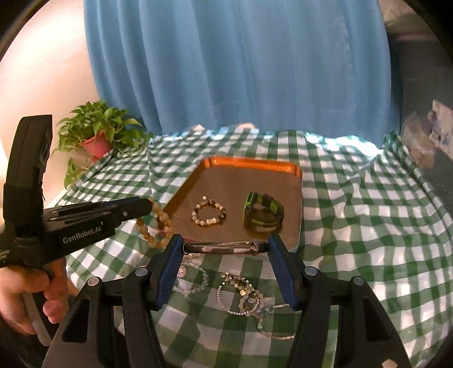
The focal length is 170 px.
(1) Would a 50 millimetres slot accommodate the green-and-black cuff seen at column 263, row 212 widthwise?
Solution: Nope.
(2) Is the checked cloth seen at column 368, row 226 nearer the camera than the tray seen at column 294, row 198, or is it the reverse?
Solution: The checked cloth.
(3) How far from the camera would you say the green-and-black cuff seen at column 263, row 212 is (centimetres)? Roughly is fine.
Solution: ~28 centimetres.
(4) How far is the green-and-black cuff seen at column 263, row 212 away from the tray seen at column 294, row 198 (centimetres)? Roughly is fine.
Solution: ~8 centimetres.
